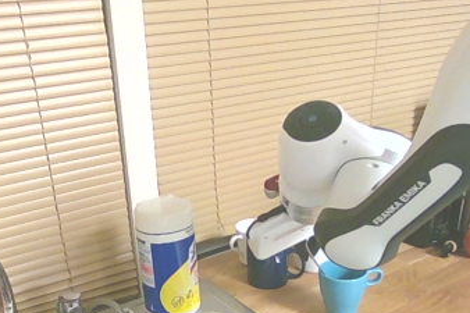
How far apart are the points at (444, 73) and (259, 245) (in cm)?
37.3
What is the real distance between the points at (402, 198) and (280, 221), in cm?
26.3
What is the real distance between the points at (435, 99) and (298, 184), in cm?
22.6
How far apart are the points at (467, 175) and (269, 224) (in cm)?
33.0
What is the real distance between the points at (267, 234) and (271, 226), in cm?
1.4
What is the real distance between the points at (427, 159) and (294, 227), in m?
0.324
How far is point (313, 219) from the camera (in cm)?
77.7
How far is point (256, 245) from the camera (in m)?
0.827
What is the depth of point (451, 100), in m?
0.491
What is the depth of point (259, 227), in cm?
80.8
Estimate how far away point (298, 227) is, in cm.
83.1
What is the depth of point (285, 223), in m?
0.805
